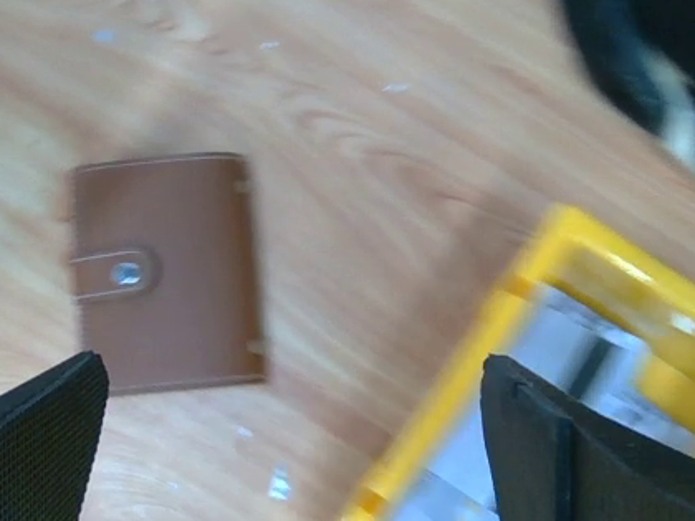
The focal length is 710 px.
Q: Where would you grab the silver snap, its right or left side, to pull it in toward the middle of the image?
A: right
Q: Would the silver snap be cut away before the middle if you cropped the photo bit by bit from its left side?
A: yes
